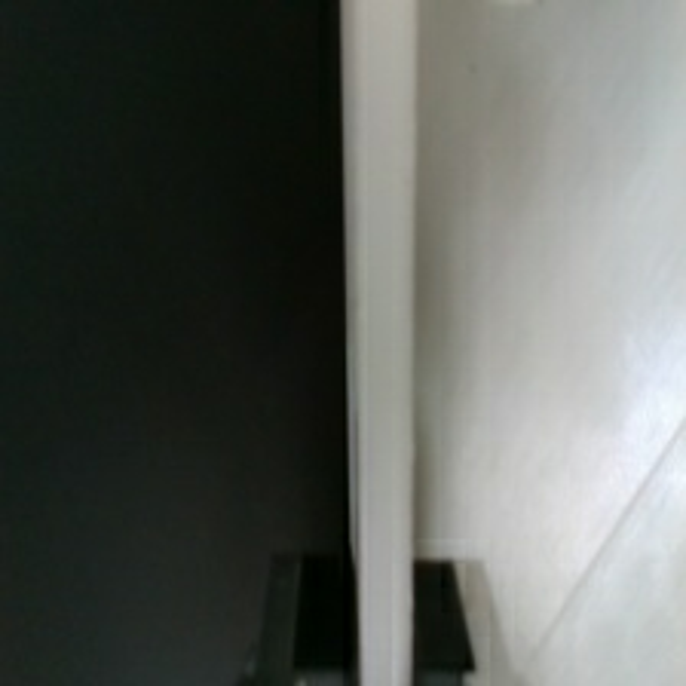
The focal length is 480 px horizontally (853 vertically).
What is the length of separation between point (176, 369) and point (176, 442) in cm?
1.0

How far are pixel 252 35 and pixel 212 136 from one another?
0.60 inches

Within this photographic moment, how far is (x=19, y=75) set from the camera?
99 millimetres

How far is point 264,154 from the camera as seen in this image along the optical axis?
0.110 meters

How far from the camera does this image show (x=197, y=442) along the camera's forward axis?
0.117 meters

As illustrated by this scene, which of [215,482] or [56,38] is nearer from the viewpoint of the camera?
[56,38]

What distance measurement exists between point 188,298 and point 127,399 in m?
0.020

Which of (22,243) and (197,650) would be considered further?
(197,650)

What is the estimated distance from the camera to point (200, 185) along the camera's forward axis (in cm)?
10.9

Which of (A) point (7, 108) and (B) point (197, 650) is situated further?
(B) point (197, 650)

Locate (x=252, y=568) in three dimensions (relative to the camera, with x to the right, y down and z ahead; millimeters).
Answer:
(-25, 33, 125)

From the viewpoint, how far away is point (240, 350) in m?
0.116

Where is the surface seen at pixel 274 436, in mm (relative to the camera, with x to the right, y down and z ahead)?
(-18, 14, 121)

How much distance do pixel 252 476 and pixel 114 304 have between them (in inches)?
1.54

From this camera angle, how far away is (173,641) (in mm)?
124

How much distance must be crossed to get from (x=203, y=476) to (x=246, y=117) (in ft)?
0.163

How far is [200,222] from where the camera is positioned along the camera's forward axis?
0.110 m

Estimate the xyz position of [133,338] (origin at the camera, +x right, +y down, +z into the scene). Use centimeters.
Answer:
(-4.9, 0.0, 11.1)

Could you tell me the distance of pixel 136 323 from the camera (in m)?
0.111

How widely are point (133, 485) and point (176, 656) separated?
0.029m

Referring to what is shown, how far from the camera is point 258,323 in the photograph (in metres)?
0.116
